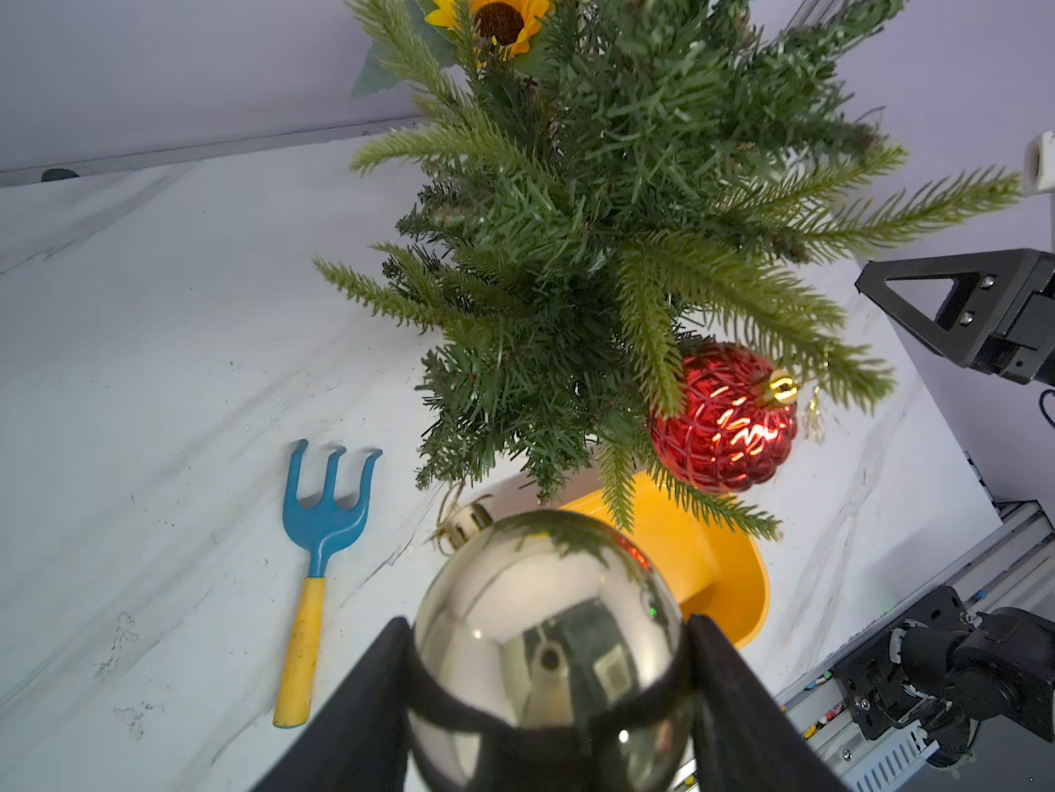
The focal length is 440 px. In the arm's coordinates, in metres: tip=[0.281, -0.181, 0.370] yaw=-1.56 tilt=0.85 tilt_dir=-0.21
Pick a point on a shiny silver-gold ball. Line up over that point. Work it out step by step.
Shiny silver-gold ball: at (548, 622)
Where the gripper would land: (555, 642)
Error right in the image: about -0.008 m
Error up in the image: about 0.007 m
Image right, in the arm's axes = (cos(yaw), sin(yaw)) = (cos(-1.56), sin(-1.56)) = (0.011, -1.000)
Image up, in the arm's axes = (-sin(yaw), cos(yaw)) = (1.000, 0.011)
Move = error right * image right + error up * image up = -0.008 * (0.011, -1.000) + 0.007 * (1.000, 0.011) = (0.007, 0.008) m
New position = tip + move = (0.281, -0.181) + (0.007, 0.008) = (0.288, -0.173) m
Length of the move = sqrt(0.007^2 + 0.008^2) = 0.011 m
Lined up before the move (within 0.02 m)? 0.011 < 0.02, so yes
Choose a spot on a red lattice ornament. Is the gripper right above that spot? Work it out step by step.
Red lattice ornament: at (724, 447)
Where the gripper would land: (555, 642)
Error right in the image: about 0.072 m
Error up in the image: about 0.052 m
Image right, in the arm's axes = (cos(yaw), sin(yaw)) = (cos(-1.56), sin(-1.56)) = (0.011, -1.000)
Image up, in the arm's axes = (-sin(yaw), cos(yaw)) = (1.000, 0.011)
Move = error right * image right + error up * image up = 0.072 * (0.011, -1.000) + 0.052 * (1.000, 0.011) = (0.053, -0.071) m
New position = tip + move = (0.281, -0.181) + (0.053, -0.071) = (0.334, -0.252) m
Length of the move = sqrt(0.053^2 + (-0.071)^2) = 0.089 m
Lined up (within 0.02 m)? 0.089 >= 0.02, so no
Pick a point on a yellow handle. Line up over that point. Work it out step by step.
Yellow handle: at (307, 631)
Where the gripper would land: (555, 642)
Error right in the image: about -0.127 m
Error up in the image: about -0.030 m (measured parallel to the ground, though from here the point appears above the landing spot)
Image right, in the arm's axes = (cos(yaw), sin(yaw)) = (cos(-1.56), sin(-1.56)) = (0.011, -1.000)
Image up, in the arm's axes = (-sin(yaw), cos(yaw)) = (1.000, 0.011)
Move = error right * image right + error up * image up = -0.127 * (0.011, -1.000) + (-0.030) * (1.000, 0.011) = (-0.031, 0.127) m
New position = tip + move = (0.281, -0.181) + (-0.031, 0.127) = (0.250, -0.054) m
Length of the move = sqrt((-0.031)^2 + 0.127^2) = 0.131 m
Lined up before the move (within 0.02 m)? 0.131 >= 0.02, so no
